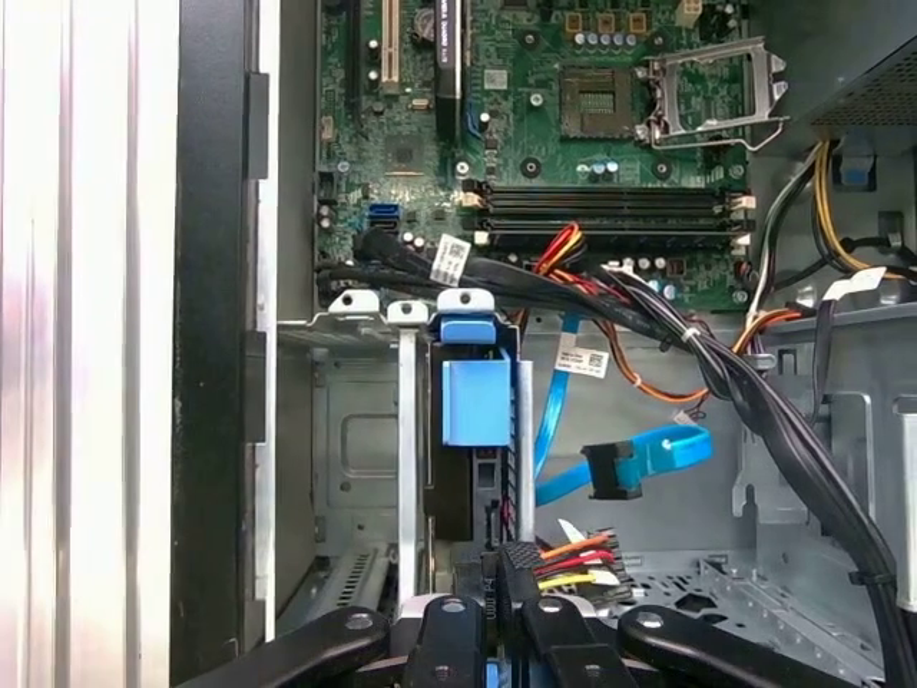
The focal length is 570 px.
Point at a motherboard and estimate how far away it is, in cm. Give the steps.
Pixel: (482, 122)
Opposite edges: (320, 155), (745, 155)
Size in the image = 745 - 320 = 425 px
Actual size ~ 24.2 cm
Depth = focal length * actual size / size in the image = 570 * 24.2 / 425 = 32.5 cm
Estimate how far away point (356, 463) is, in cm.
32.6
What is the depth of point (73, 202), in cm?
33.3
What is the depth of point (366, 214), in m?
0.32
